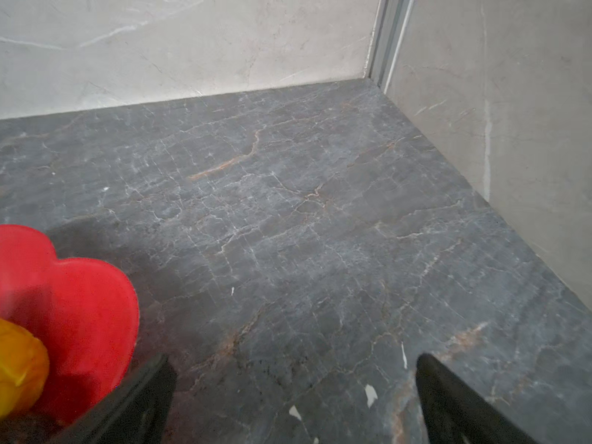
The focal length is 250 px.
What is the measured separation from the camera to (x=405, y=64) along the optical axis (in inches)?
14.57

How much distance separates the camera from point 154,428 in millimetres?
83

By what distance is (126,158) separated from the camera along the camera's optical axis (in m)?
0.28

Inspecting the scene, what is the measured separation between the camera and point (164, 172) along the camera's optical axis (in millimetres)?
266

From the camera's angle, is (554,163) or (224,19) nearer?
(554,163)

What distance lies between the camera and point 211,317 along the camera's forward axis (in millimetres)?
180

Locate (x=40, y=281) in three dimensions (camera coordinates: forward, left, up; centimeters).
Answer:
(15.5, 15.7, -3.4)

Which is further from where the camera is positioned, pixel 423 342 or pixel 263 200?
pixel 263 200

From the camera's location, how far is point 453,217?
0.789 feet

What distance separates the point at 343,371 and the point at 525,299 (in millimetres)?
157

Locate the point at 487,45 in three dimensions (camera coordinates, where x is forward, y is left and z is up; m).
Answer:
(0.272, -0.212, 0.183)

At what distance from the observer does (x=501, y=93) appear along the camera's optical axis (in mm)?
270

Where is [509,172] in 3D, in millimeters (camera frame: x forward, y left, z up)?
(280, -243, 53)

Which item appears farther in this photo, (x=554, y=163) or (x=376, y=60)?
(x=376, y=60)

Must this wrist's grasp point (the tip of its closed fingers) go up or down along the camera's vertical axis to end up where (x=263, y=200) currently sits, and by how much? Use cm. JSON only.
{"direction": "up", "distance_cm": 7.0}

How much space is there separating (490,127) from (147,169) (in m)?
0.39

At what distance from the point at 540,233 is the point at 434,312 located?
0.17 meters

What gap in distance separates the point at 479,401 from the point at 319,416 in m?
0.11

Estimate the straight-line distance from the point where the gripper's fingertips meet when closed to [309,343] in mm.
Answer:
83

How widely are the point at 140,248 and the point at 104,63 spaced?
0.873ft

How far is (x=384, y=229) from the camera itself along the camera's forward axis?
0.23m

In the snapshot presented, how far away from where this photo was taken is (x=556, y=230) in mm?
243

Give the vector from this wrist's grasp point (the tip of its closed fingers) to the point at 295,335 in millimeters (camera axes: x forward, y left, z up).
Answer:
(80, 1, -24)

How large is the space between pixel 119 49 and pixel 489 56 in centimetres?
44.1

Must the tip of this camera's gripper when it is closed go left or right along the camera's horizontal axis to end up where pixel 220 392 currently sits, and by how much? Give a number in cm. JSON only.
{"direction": "left", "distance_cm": 4.7}

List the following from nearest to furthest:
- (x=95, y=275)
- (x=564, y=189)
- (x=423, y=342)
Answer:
(x=95, y=275) → (x=423, y=342) → (x=564, y=189)

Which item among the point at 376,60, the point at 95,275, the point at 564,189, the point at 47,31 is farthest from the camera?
the point at 376,60
